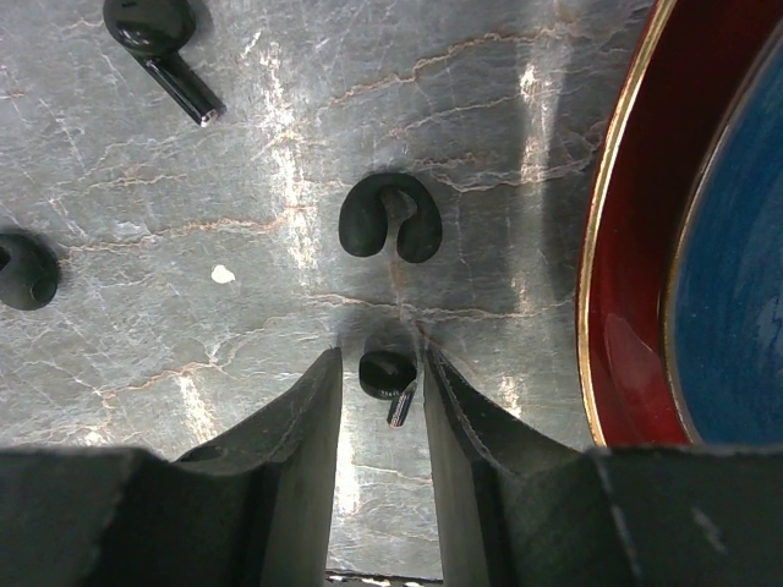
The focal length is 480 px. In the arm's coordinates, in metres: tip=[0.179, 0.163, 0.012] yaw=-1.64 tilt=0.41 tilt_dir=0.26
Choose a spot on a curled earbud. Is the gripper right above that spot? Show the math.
Curled earbud: pixel (28, 263)
Where the gripper would land: (383, 361)
Offset right in the image ≈ -0.105 m
Offset up in the image ≈ 0.031 m
Image right, in the arm's axes = (cos(yaw), sin(yaw)) = (cos(-1.64), sin(-1.64)) = (-0.069, -0.998)
Image up, in the arm's axes = (-sin(yaw), cos(yaw)) = (0.998, -0.069)
Move = offset right × image right + offset up × image up = -0.105 × (-0.069, -0.998) + 0.031 × (0.998, -0.069) = (0.038, 0.103) m
New position = tip + move = (0.179, 0.163) + (0.038, 0.103) = (0.217, 0.266) m
Distance to move = √(0.038² + 0.103²) = 0.110 m
Lined up (within 0.02 m)? 0.110 ≥ 0.02, so no
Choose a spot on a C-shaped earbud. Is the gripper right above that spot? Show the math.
C-shaped earbud: pixel (362, 214)
Where the gripper would land: (383, 361)
Offset right in the image ≈ -0.002 m
Offset up in the image ≈ 0.050 m
Image right, in the arm's axes = (cos(yaw), sin(yaw)) = (cos(-1.64), sin(-1.64)) = (-0.069, -0.998)
Image up, in the arm's axes = (-sin(yaw), cos(yaw)) = (0.998, -0.069)
Move = offset right × image right + offset up × image up = -0.002 × (-0.069, -0.998) + 0.050 × (0.998, -0.069) = (0.050, -0.001) m
New position = tip + move = (0.179, 0.163) + (0.050, -0.001) = (0.229, 0.162) m
Distance to move = √(0.050² + (-0.001)²) = 0.050 m
Lined up (within 0.02 m)? 0.050 ≥ 0.02, so no
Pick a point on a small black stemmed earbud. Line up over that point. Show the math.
Small black stemmed earbud: pixel (153, 29)
Where the gripper would land: (383, 361)
Offset right in the image ≈ -0.048 m
Offset up in the image ≈ 0.091 m
Image right, in the arm's axes = (cos(yaw), sin(yaw)) = (cos(-1.64), sin(-1.64)) = (-0.069, -0.998)
Image up, in the arm's axes = (-sin(yaw), cos(yaw)) = (0.998, -0.069)
Move = offset right × image right + offset up × image up = -0.048 × (-0.069, -0.998) + 0.091 × (0.998, -0.069) = (0.094, 0.042) m
New position = tip + move = (0.179, 0.163) + (0.094, 0.042) = (0.273, 0.205) m
Distance to move = √(0.094² + 0.042²) = 0.103 m
Lined up before the move (within 0.02 m)? 0.103 ≥ 0.02, so no
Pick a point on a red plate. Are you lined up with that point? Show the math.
Red plate: pixel (700, 45)
Where the gripper would land: (383, 361)
Offset right in the image ≈ 0.062 m
Offset up in the image ≈ 0.088 m
Image right, in the arm's axes = (cos(yaw), sin(yaw)) = (cos(-1.64), sin(-1.64)) = (-0.069, -0.998)
Image up, in the arm's axes = (-sin(yaw), cos(yaw)) = (0.998, -0.069)
Move = offset right × image right + offset up × image up = 0.062 × (-0.069, -0.998) + 0.088 × (0.998, -0.069) = (0.084, -0.068) m
New position = tip + move = (0.179, 0.163) + (0.084, -0.068) = (0.263, 0.095) m
Distance to move = √(0.084² + (-0.068)²) = 0.108 m
Lined up (within 0.02 m)? 0.108 ≥ 0.02, so no
